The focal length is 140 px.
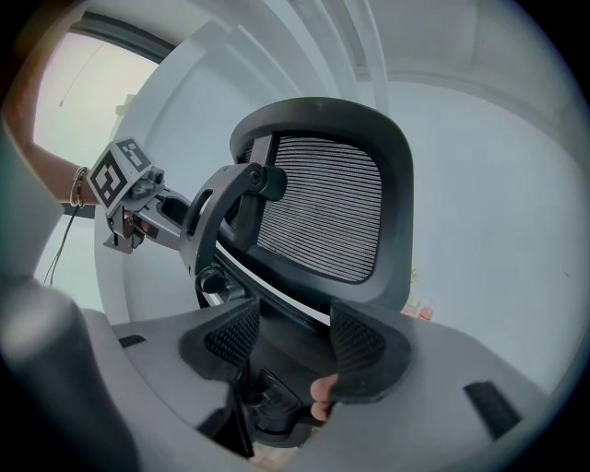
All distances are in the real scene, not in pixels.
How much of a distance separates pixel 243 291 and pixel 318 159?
12.6 cm

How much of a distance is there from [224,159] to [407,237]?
26.57 inches

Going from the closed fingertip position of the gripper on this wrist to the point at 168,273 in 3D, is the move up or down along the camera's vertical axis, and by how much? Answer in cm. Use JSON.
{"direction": "down", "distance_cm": 11.8}

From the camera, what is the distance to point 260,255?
11.9 centimetres

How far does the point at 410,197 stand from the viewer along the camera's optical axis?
0.319 feet

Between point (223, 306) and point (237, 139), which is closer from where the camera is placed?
point (223, 306)

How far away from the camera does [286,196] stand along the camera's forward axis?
0.122 meters

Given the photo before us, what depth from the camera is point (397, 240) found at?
0.100 meters

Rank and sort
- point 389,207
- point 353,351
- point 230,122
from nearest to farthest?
point 353,351, point 389,207, point 230,122

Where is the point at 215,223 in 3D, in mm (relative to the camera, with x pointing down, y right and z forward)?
(-8, -63, 99)

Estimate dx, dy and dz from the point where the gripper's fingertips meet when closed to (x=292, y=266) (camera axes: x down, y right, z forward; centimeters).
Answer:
(-2.7, 0.4, 0.4)

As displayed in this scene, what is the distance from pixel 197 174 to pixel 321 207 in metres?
0.588

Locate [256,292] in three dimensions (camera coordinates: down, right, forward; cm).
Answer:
(4.5, -3.0, 10.0)

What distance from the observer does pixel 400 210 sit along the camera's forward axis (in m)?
0.098

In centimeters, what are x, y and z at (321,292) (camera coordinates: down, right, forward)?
(4.5, 1.9, 10.1)

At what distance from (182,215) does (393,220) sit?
1.024 feet

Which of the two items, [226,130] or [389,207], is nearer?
[389,207]

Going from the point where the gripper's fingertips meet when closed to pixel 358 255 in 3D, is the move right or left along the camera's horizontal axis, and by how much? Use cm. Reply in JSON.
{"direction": "right", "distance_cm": 5.7}

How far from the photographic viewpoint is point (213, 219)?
97mm

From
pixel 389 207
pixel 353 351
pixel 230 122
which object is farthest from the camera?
pixel 230 122

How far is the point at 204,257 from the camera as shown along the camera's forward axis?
0.321ft

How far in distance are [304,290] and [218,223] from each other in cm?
8.6

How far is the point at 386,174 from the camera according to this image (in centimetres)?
9.7

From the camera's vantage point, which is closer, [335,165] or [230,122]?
[335,165]

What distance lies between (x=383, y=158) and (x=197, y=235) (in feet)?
0.534

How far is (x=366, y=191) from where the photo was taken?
0.104 metres

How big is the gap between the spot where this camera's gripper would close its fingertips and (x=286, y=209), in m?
0.076
